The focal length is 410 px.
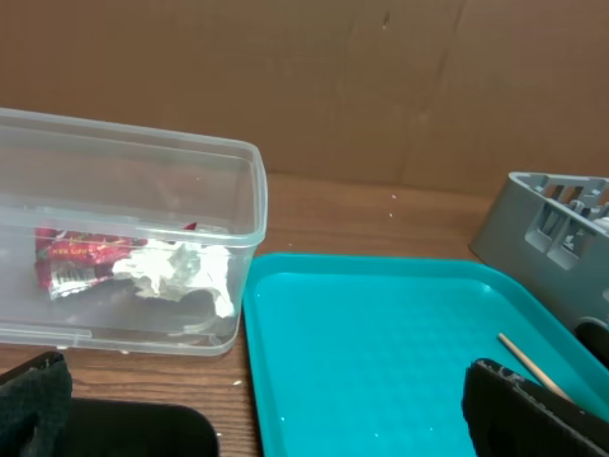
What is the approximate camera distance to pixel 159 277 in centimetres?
26.7

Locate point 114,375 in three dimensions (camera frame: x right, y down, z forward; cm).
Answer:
(-12.9, 9.9, 26.7)

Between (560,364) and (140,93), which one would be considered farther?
(140,93)

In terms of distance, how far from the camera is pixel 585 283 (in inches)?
16.46

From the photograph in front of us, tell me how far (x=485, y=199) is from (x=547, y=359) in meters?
0.373

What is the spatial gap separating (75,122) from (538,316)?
485 millimetres

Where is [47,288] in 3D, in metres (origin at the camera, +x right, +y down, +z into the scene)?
(-0.173, 0.041, 0.263)

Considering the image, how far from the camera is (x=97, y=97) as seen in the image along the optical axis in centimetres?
52.2

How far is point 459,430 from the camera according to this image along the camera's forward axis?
0.294 metres

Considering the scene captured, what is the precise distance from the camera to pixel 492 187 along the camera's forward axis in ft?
2.338

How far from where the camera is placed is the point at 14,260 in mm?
247

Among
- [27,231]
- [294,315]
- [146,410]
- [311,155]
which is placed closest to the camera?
[146,410]

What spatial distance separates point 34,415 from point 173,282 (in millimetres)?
198

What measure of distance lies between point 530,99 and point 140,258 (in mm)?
622

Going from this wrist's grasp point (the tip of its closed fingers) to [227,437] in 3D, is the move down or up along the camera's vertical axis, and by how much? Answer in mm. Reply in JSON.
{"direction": "down", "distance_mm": 95}

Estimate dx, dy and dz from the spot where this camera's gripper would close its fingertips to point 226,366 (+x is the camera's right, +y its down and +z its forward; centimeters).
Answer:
(-4.8, 6.7, 20.2)

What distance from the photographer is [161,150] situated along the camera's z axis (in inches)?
15.30

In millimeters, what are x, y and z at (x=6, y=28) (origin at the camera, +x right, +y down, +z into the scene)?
(-358, -241, 463)

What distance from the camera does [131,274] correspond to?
0.262 meters

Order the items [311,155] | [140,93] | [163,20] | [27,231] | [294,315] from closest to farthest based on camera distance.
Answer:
[27,231] → [294,315] → [163,20] → [140,93] → [311,155]

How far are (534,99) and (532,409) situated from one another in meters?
0.680

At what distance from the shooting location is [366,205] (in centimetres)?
59.2

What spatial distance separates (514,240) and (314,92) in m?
0.315

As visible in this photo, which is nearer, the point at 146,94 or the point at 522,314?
the point at 522,314

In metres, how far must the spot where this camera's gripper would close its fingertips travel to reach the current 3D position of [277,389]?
0.210

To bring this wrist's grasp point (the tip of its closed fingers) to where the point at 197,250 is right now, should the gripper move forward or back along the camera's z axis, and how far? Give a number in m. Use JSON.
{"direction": "forward", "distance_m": 0.166}

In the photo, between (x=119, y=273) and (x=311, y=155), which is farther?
(x=311, y=155)
